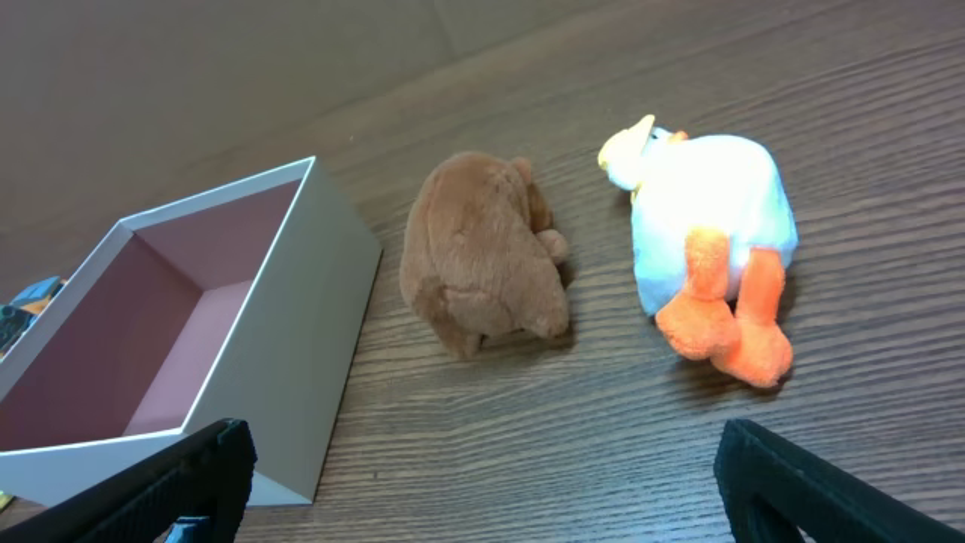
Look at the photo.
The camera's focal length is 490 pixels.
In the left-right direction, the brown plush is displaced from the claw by 0.3 cm right.
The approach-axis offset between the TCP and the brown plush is 13.9 cm.
